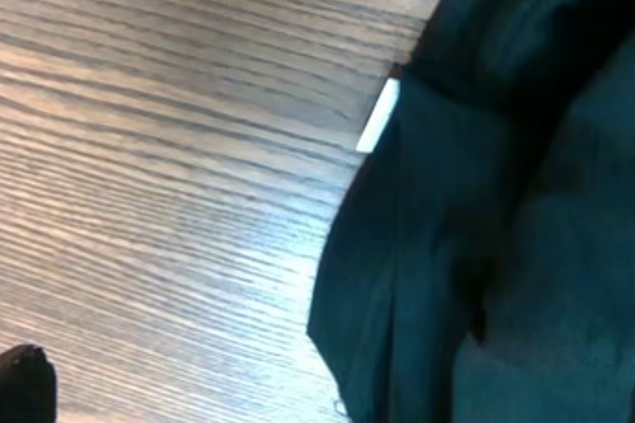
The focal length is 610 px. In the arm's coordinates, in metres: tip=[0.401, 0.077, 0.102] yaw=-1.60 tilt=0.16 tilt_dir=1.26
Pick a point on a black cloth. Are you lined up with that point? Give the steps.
Black cloth: pixel (533, 192)
Spot straight below the gripper: (395, 143)
Error right in the picture ~ 0.043 m
Error up in the picture ~ -0.013 m
Picture right, in the arm's axes = (cos(yaw), sin(yaw)) = (cos(-1.60), sin(-1.60)) = (-0.029, -1.000)
Picture up, in the arm's axes = (-sin(yaw), cos(yaw)) = (1.000, -0.029)
Move = error right * picture right + error up * picture up = 0.043 * (-0.029, -1.000) + (-0.013) * (1.000, -0.029) = (-0.014, -0.043) m
New position = tip + move = (0.401, 0.077) + (-0.014, -0.043) = (0.387, 0.034) m
Length of the move = sqrt((-0.014)**2 + (-0.043)**2) = 0.045 m
Lined up (within 0.02 m)? 0.045 >= 0.02, so no
